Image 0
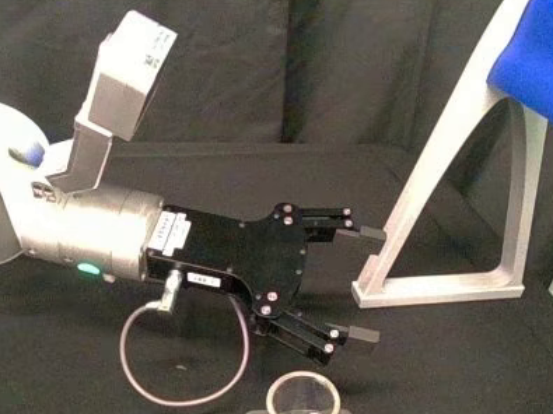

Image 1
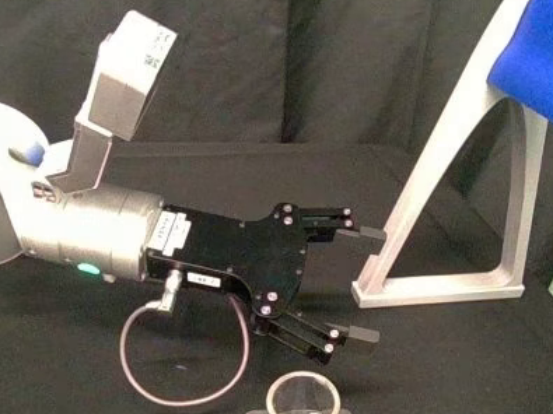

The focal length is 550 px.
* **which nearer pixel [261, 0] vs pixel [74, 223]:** Pixel [74, 223].
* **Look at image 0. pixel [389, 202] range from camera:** 26.8 inches.
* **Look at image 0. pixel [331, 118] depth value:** 32.0 inches.
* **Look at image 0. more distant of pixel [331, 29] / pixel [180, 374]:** Pixel [331, 29].
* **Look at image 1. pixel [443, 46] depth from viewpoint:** 30.1 inches.
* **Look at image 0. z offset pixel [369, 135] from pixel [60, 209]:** 19.8 inches.
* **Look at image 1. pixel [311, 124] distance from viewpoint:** 32.0 inches.
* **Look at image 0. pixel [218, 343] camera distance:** 17.1 inches.
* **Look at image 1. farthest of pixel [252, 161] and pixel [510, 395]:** Pixel [252, 161].
